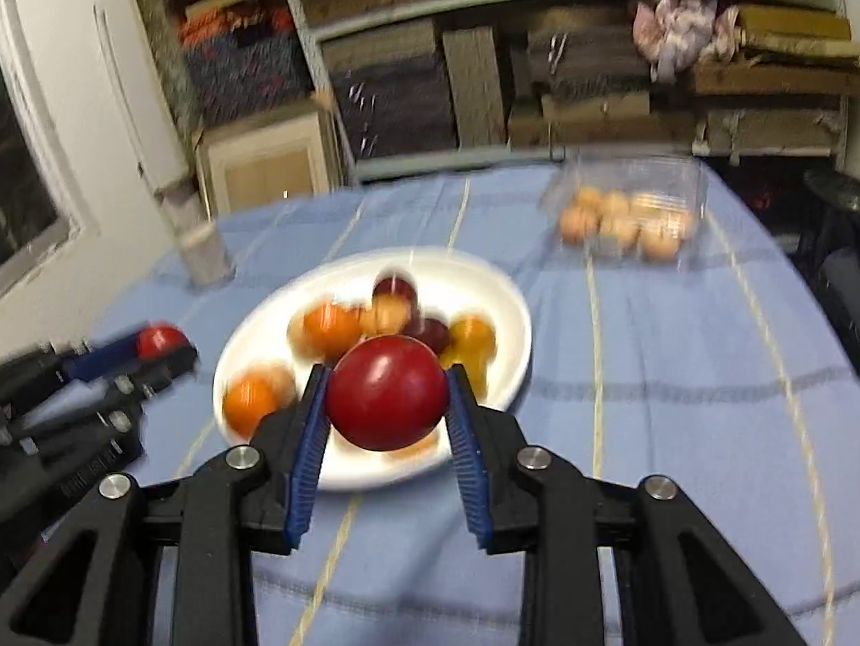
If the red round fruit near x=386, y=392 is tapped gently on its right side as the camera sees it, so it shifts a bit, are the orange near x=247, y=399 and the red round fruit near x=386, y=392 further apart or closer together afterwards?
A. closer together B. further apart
A. closer together
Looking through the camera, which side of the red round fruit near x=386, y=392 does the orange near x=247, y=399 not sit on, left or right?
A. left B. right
B. right
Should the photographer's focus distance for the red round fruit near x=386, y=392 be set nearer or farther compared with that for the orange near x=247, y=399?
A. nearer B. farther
A. nearer
